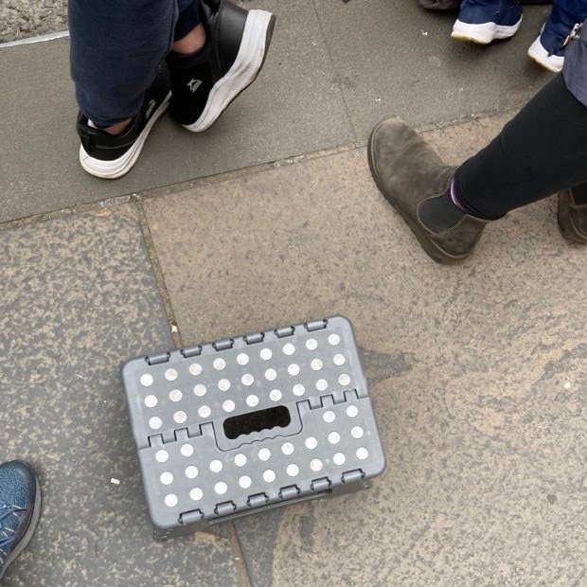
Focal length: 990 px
gripper aperture needed for the black sneaker seen at (127, 141)? Report lengths in m. Format: JSON
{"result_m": 0.11}
will need to grip the gray plastic step stool, how wide is it
Report lengths in m. Format: JSON
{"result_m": 0.32}
Distance of the gray plastic step stool seen at (251, 424) relative to the black sneaker seen at (127, 141)? Report lengths in m. Format: JSON
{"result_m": 0.46}
